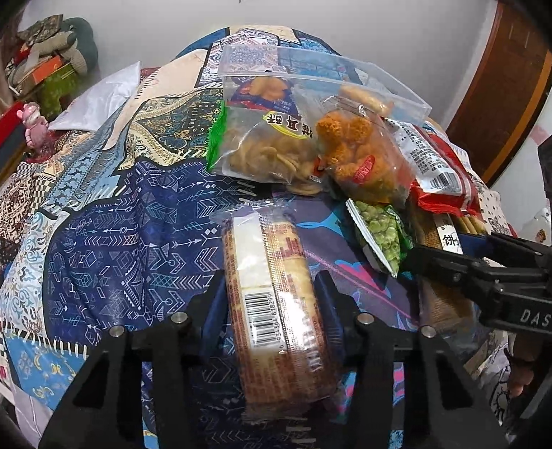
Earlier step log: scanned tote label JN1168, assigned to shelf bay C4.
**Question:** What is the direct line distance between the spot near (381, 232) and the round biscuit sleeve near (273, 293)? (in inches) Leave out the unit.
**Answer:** 3.0

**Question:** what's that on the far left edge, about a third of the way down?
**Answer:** It's a small pink stuffed toy.

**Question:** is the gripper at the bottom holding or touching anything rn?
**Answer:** Its two black fingers are on either side of the clear pack with the barcode label, but I can't tell whether they're actually touching it.

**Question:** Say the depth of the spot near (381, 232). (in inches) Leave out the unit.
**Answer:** 5.0

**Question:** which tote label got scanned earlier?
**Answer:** The scanned tote label was JN1168.

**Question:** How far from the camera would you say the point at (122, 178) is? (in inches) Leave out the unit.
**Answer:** 6.8

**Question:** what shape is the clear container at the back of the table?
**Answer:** It's a rectangular box shape.

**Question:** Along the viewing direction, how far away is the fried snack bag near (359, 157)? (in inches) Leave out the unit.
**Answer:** 5.0

